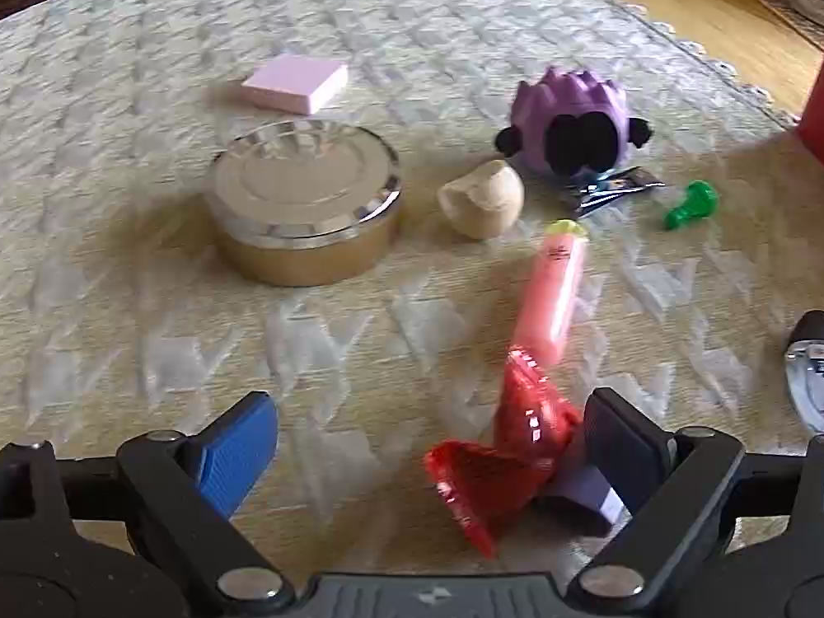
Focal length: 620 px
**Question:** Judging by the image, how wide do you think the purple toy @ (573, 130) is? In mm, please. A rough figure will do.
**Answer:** 52 millimeters

